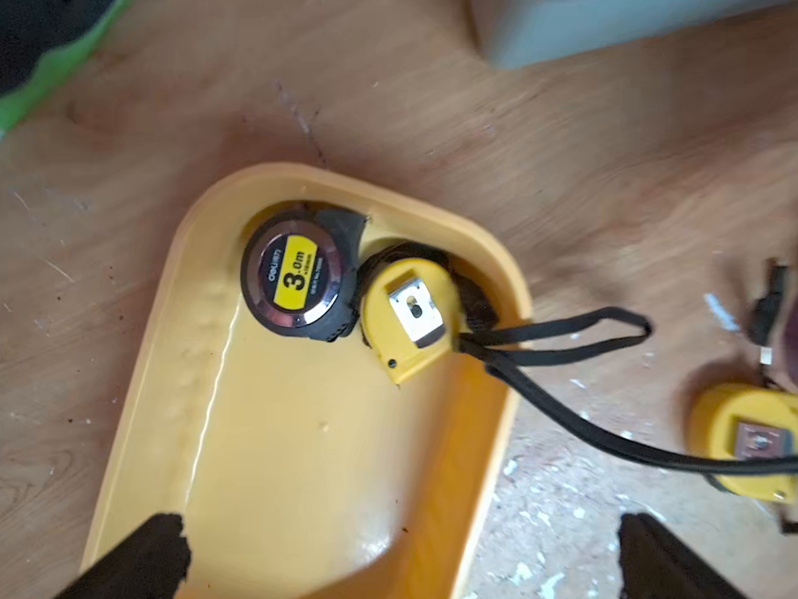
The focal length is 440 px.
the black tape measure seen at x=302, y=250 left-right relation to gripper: left
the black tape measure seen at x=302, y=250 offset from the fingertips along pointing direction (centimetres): 15
